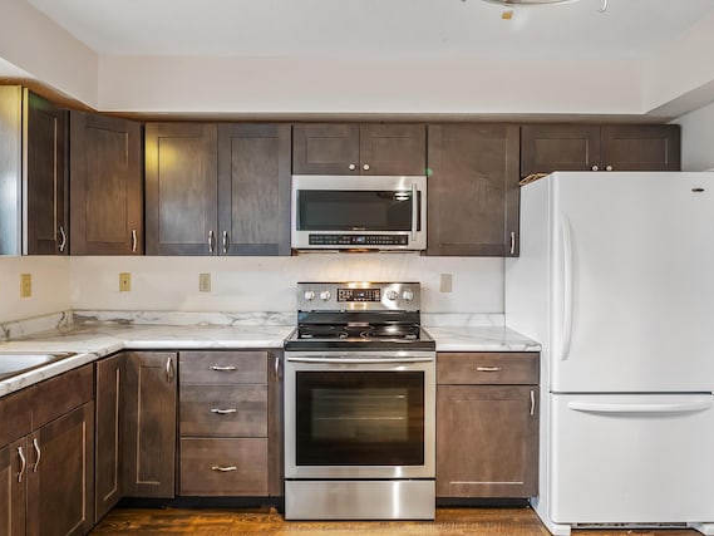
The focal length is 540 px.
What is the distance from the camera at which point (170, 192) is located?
288 centimetres

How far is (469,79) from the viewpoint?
111 inches

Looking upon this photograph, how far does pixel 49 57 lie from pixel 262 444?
204cm

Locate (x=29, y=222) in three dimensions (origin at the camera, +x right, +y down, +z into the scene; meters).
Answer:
(-1.40, -0.19, 2.29)

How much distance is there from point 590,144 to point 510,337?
3.69 feet

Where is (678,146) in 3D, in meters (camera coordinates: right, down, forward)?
(1.74, -0.66, 2.89)

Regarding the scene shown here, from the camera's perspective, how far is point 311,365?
257 centimetres

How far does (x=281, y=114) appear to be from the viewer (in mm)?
2873

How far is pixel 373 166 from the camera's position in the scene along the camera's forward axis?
288 centimetres

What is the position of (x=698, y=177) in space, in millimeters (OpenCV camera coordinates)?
(1533, -406, 2399)

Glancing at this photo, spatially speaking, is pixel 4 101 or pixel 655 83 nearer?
pixel 4 101

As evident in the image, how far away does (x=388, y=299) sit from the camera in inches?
121

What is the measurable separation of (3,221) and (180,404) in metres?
1.12

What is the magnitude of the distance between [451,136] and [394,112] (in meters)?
0.33

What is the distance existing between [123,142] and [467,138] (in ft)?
5.95

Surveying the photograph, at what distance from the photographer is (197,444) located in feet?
8.60

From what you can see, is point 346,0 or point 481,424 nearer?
point 346,0

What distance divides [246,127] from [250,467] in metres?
1.75

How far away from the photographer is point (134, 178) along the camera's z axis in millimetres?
2842

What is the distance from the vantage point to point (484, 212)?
289 cm
